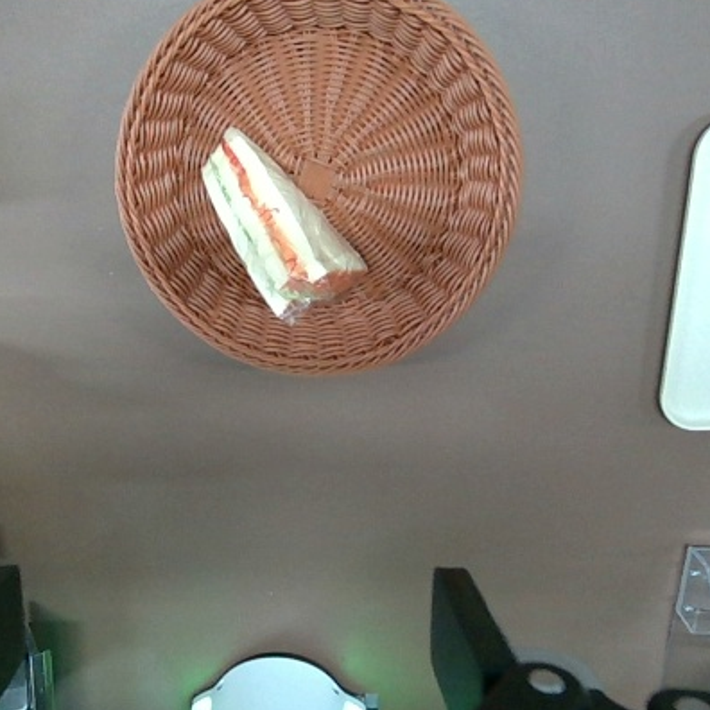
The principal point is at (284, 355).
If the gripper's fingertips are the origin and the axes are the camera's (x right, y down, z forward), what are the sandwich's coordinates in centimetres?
(0.9, -14.0, 31.1)
